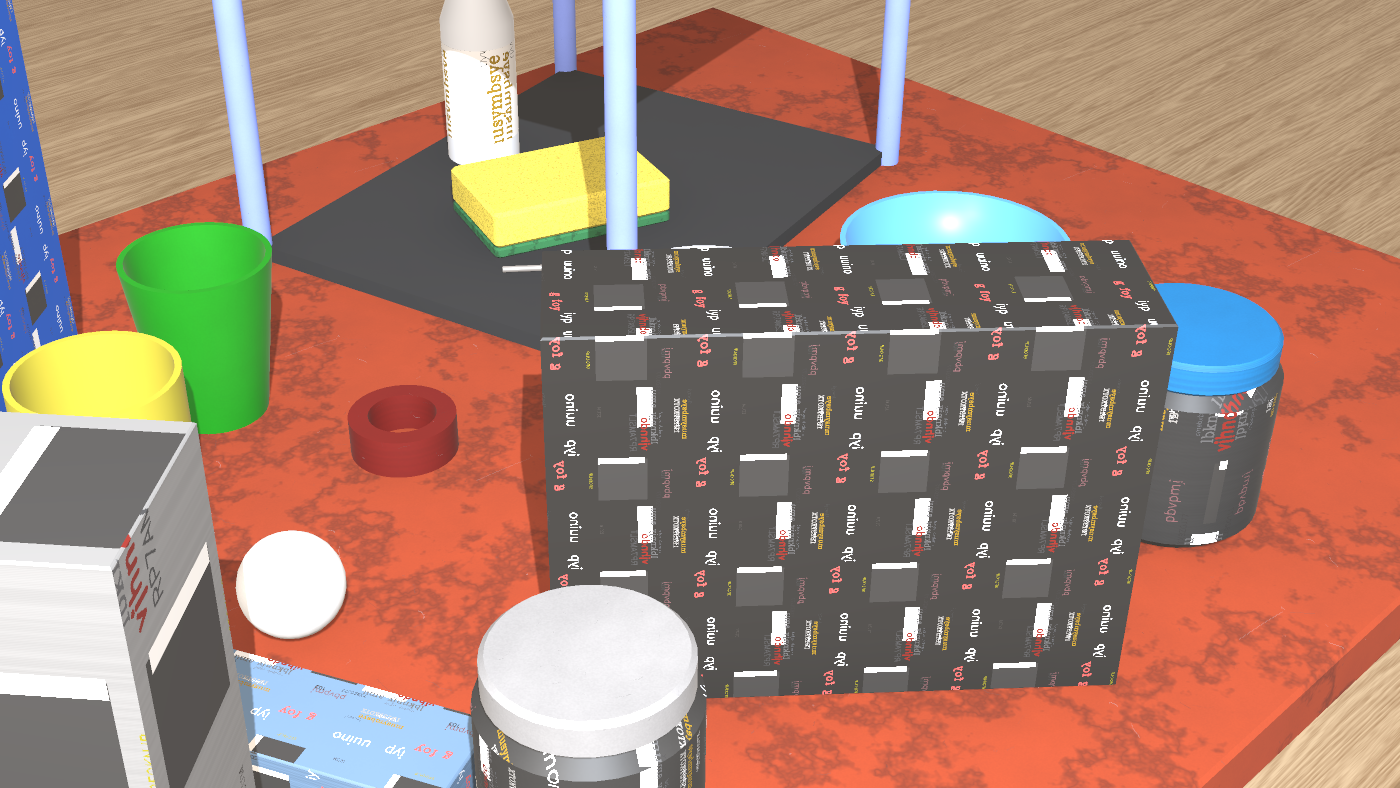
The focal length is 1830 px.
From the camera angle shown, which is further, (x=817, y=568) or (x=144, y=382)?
(x=144, y=382)

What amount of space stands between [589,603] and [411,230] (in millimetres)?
484

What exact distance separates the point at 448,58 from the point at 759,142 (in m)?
0.200

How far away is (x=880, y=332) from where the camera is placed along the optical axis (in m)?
0.635

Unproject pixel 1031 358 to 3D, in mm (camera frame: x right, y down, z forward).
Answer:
(117, -12, 644)

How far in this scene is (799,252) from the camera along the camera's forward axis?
2.239ft

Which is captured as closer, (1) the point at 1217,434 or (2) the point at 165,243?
(1) the point at 1217,434

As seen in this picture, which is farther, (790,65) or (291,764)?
(790,65)

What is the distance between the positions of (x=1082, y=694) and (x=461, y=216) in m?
0.484

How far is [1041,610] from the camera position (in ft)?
2.316

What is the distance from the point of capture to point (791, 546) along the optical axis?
0.682 m

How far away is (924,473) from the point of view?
66.8cm

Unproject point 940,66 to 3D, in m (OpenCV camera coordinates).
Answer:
(0.454, -0.619, 3.457)

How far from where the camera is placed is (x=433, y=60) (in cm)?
345.3

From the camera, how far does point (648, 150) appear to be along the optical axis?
1.129 m

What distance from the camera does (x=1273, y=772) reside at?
1873 millimetres

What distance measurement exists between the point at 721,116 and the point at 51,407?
1.672ft
